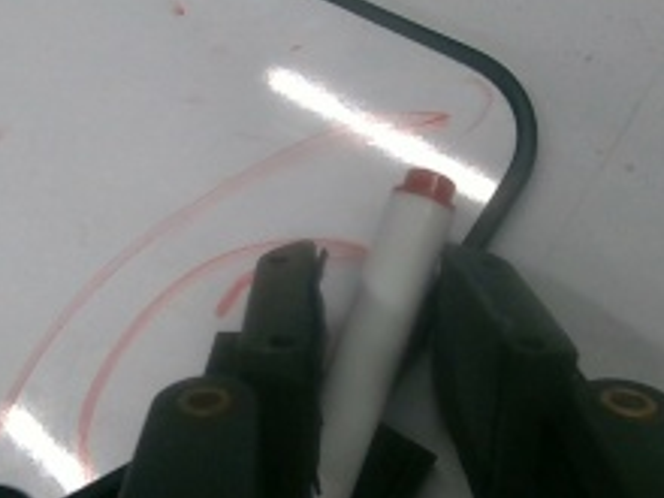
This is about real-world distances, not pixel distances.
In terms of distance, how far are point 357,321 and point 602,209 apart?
0.051m

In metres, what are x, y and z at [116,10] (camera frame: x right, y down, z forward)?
(-0.047, -0.052, 0.145)

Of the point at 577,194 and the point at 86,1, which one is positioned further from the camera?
the point at 86,1

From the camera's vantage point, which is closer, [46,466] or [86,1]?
[46,466]

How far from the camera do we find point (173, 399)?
6.6 centimetres

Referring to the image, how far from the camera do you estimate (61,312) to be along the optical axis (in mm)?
124

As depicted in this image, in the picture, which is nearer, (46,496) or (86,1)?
(46,496)

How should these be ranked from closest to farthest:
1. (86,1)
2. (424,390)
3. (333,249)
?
1. (424,390)
2. (333,249)
3. (86,1)

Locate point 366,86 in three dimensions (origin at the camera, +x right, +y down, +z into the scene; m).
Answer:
(0.007, -0.031, 0.128)

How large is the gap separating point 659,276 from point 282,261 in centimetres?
6.4

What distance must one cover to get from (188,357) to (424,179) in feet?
0.171

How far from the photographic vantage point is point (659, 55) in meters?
0.123

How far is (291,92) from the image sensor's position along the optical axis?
0.427 ft

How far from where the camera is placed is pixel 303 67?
0.432 feet

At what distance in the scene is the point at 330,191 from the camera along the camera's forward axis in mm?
122

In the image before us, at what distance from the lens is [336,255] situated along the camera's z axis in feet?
0.387

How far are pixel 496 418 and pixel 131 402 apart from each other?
7.1cm

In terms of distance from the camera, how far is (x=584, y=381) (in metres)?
0.071

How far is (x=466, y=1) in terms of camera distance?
0.134 m

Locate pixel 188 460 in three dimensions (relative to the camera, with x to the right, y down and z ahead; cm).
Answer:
(-1.3, 1.9, 5.8)

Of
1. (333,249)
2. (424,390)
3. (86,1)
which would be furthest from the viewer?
(86,1)

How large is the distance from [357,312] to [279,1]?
0.075 metres

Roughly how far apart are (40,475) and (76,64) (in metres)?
0.085
